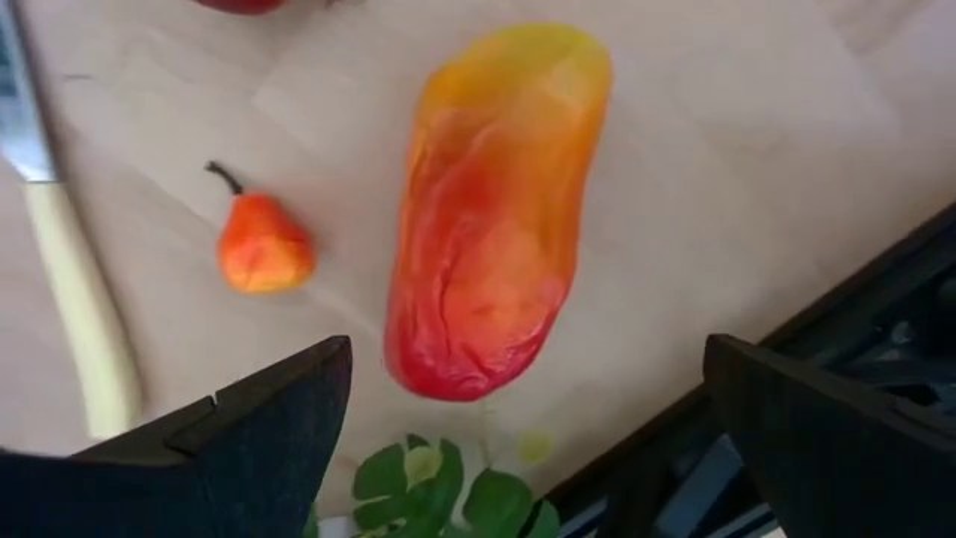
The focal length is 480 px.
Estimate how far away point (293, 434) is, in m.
0.080
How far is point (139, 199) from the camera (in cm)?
17.4
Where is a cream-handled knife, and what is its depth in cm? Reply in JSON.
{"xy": [67, 292], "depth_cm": 18.0}
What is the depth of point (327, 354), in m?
0.093
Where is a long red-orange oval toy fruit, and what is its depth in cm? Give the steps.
Location: (492, 211)
Opposite edges: (403, 193), (578, 227)
Span in the image = √((578 - 403)² + (227 - 193)²) = 178 px
Real span ≈ 4.9 cm
Depth = focal length × real span / span in the image = 480 × 4.9 / 178 = 13.2 cm
